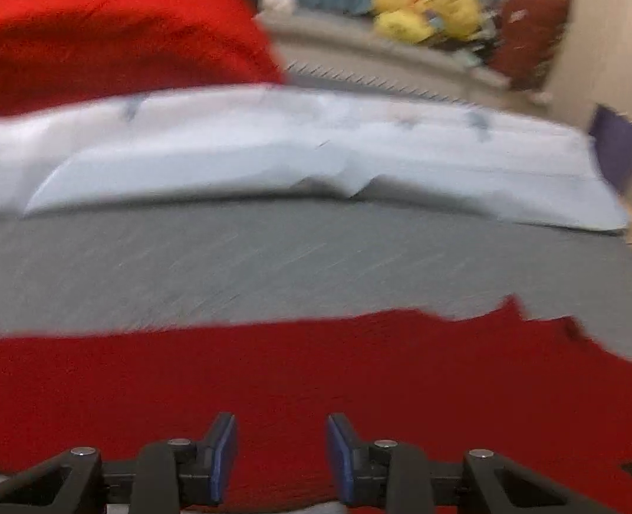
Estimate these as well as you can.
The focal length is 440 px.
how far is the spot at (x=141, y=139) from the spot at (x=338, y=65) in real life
843 millimeters
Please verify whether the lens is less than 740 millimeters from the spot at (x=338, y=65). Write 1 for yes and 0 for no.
0
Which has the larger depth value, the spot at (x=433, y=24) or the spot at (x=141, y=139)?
The spot at (x=433, y=24) is further away.
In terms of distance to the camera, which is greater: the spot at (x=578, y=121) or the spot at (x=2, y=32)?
The spot at (x=578, y=121) is the farther one.
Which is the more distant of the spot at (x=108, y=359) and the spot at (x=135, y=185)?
Farther: the spot at (x=135, y=185)
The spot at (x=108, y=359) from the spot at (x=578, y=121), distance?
Around 1648 millimeters, point to point.
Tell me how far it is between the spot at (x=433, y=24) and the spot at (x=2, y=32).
Estimated: 1197 millimeters.
